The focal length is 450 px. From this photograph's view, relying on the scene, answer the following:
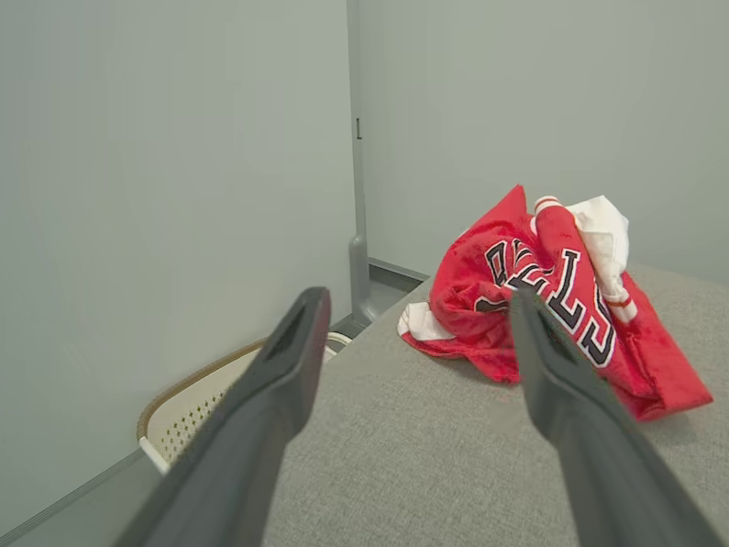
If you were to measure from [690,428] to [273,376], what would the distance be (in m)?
0.32

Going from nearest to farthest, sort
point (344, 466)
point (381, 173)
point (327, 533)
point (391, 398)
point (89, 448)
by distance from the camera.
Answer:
point (327, 533)
point (344, 466)
point (391, 398)
point (89, 448)
point (381, 173)

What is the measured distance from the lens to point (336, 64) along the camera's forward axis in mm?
684

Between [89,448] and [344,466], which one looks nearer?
[344,466]

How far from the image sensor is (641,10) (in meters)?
0.62

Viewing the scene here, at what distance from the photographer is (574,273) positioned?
298mm

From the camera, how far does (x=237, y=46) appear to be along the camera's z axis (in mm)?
557

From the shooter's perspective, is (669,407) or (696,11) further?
(696,11)

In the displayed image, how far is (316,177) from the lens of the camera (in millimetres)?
722

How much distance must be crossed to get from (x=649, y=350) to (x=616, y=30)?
1.951 feet

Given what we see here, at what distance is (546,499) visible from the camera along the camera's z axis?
0.25 meters

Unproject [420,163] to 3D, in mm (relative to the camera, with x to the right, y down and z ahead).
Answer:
(119, -234, 948)

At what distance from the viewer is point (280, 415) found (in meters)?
0.08

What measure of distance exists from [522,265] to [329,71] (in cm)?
49.7

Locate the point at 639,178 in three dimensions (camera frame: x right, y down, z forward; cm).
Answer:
(45.7, -15.9, 70.6)

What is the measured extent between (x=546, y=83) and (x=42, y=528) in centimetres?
96.4

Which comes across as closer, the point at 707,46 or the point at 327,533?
the point at 327,533

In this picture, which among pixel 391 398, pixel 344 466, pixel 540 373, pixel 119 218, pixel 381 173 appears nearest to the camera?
pixel 540 373

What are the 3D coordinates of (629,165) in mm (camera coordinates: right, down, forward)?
(440, -180, 707)

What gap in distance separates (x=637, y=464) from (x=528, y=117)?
0.82 m

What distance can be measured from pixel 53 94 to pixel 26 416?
1.110 feet

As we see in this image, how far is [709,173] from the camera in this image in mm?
643

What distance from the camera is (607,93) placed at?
688mm
